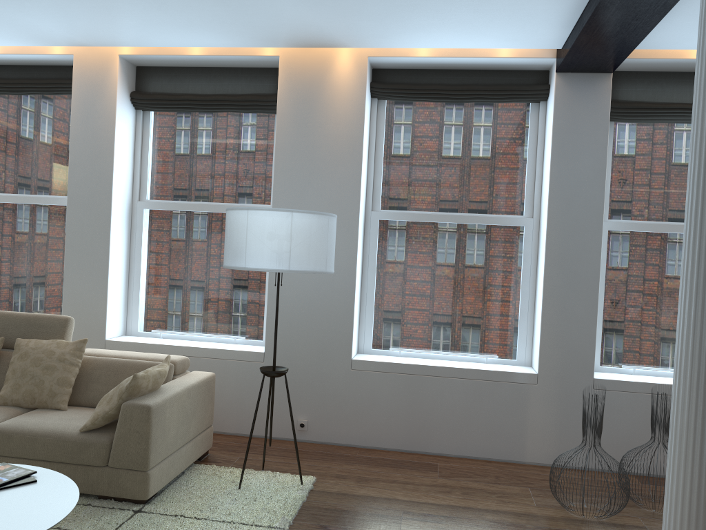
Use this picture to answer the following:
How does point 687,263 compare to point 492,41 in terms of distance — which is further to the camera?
point 492,41

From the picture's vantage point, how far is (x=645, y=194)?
15.6 ft

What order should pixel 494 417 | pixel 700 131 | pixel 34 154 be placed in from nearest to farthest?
pixel 700 131 < pixel 494 417 < pixel 34 154

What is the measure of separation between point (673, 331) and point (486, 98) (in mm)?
2310

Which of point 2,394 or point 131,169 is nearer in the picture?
point 2,394

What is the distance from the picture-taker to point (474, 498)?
383 centimetres

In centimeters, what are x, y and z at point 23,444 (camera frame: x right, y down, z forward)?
(-189, 103, 350)

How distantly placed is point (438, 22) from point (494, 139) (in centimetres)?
128

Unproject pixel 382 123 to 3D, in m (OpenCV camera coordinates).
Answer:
(0.25, -1.17, 5.03)

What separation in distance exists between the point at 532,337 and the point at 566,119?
1.68 meters

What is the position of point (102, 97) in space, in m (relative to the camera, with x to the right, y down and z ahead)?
(-2.05, -1.37, 4.99)

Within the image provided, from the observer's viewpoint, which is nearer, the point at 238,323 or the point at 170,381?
the point at 170,381

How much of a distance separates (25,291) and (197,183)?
73.3 inches

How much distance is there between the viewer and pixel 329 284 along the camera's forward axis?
4.74 metres

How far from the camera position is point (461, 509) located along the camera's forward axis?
3.65 metres

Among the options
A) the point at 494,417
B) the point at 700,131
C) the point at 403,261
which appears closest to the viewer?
the point at 700,131

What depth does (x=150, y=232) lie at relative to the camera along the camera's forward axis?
17.4 feet

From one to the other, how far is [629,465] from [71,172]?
4741mm

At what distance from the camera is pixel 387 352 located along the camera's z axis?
5007 mm

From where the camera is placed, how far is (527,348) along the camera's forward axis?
485 cm

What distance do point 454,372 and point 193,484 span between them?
6.61 ft

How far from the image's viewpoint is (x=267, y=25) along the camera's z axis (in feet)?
13.5

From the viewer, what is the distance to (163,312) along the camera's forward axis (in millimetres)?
5292
